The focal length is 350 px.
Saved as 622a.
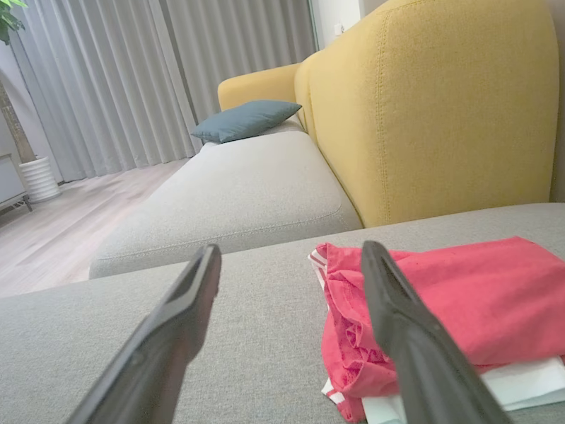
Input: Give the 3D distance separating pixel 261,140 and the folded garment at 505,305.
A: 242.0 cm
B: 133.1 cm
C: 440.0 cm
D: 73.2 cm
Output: B
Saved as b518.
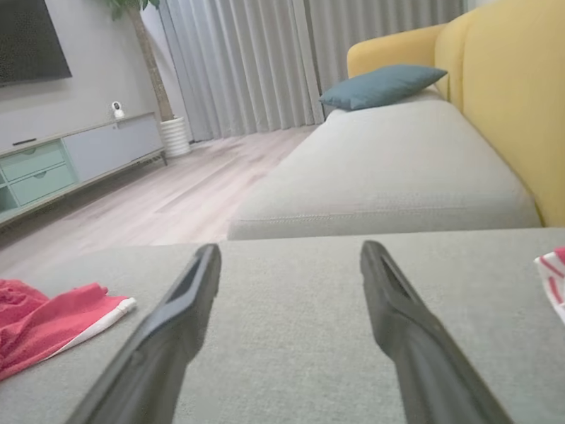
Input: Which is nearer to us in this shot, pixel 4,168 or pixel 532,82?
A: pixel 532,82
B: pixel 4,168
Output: A
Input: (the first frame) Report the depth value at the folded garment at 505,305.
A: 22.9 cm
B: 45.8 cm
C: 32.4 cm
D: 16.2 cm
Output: A
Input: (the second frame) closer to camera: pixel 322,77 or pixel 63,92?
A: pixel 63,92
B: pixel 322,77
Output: A
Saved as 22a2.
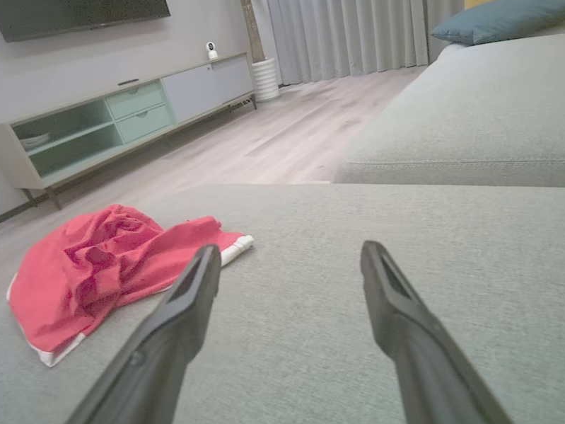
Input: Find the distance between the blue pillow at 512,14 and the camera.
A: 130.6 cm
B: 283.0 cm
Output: A
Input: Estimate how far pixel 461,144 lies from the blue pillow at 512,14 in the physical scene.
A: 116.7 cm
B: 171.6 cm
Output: A
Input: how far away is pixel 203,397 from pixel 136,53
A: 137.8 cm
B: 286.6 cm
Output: B
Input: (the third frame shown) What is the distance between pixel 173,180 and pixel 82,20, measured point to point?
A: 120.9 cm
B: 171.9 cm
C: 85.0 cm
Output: A
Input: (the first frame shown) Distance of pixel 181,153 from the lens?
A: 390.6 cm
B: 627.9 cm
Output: A
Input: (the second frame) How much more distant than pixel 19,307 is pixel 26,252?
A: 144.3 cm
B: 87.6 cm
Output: A
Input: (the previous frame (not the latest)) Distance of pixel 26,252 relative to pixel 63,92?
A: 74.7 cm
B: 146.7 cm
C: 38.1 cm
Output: B
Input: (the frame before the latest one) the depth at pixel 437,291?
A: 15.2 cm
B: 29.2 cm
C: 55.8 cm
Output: B
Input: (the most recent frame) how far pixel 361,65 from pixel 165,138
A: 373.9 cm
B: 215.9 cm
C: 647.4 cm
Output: B
